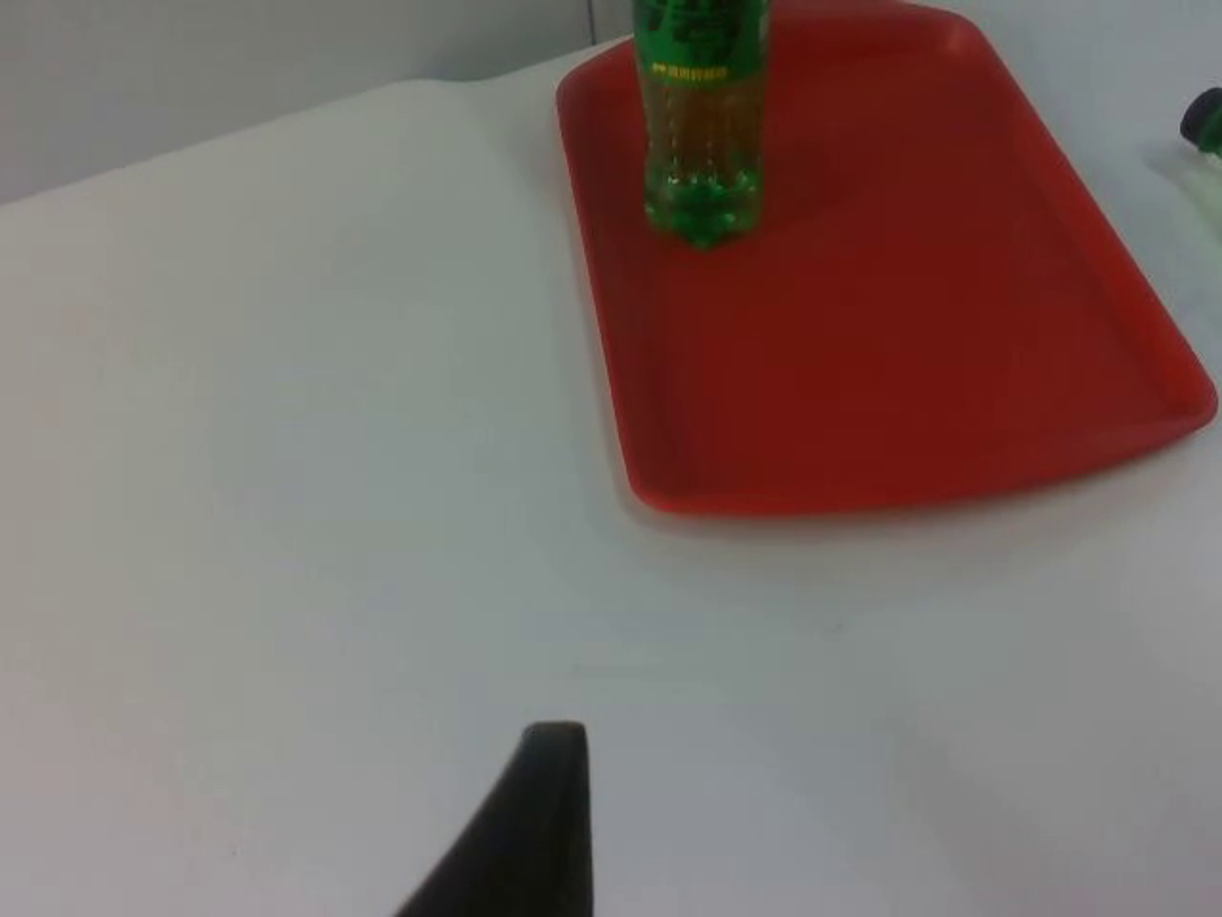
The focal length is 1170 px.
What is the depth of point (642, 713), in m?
0.44
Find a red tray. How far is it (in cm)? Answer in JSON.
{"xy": [936, 329], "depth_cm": 56.0}
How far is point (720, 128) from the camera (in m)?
0.56
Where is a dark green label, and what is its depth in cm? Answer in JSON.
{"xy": [694, 42], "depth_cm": 51.9}
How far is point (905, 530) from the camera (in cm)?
48.8
